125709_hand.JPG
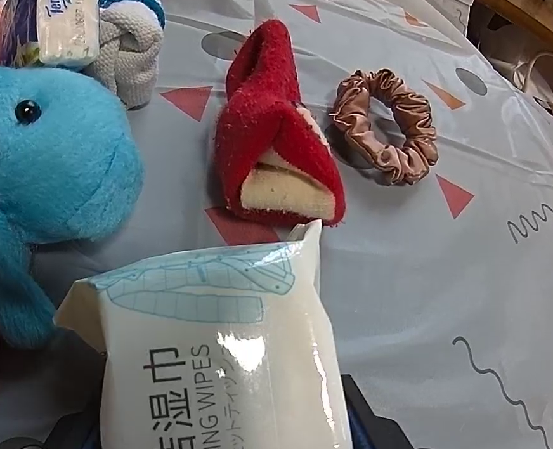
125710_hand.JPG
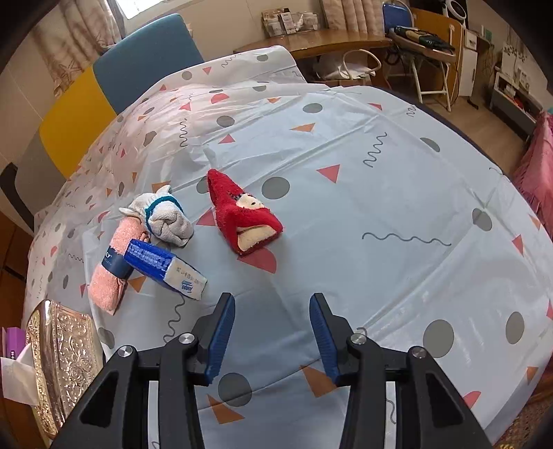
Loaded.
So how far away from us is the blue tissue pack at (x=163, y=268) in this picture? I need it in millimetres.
146 mm
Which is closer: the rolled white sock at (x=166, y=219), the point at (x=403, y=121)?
The rolled white sock at (x=166, y=219)
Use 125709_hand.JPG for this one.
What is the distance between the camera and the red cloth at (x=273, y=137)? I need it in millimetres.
126 mm
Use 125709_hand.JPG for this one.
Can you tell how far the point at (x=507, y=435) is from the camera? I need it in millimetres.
129 mm
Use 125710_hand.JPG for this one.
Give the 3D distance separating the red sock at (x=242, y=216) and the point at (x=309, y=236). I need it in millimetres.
62 mm
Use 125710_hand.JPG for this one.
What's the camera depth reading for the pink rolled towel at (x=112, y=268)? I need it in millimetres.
197 mm
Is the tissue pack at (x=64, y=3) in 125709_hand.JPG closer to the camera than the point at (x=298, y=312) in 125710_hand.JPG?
Yes
